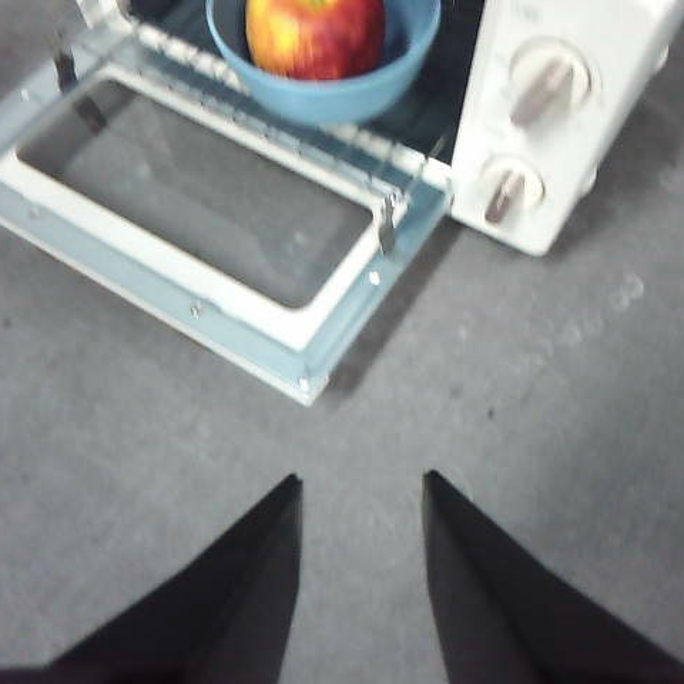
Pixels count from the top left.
Query: the bowl seen at x=321, y=90 relative to the jaws, all three axes please
In millimeters, please. Positive means right and down and forward.
Result: (-19, -72, +233)
Query: Estimate the distance from the fingertips to the apple seen at x=315, y=32. In millimeters, please.
Result: 270
